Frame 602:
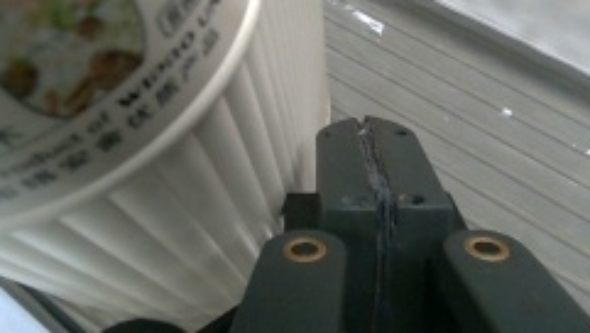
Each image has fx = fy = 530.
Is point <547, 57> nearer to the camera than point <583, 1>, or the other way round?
point <583, 1>
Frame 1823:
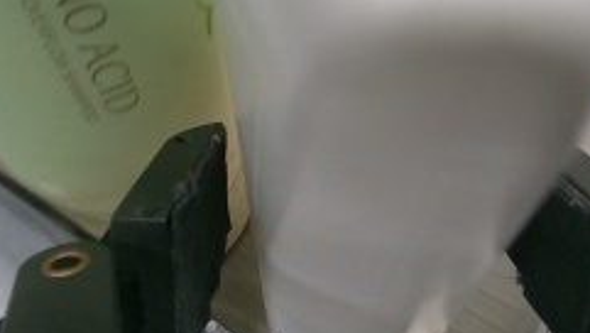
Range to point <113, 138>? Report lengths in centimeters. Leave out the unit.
13.2
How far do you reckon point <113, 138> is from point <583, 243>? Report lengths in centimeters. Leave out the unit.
10.5
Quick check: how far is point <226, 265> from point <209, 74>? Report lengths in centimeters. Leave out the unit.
10.9
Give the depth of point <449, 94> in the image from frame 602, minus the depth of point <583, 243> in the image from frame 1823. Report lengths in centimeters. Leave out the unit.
10.5
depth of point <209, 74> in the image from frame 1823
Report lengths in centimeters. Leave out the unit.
13.7
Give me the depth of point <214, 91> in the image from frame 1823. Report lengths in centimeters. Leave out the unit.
13.4
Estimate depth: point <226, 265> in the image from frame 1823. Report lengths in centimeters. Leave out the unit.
22.5
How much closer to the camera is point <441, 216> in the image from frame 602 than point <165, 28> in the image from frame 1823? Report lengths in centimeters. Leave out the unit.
3.7
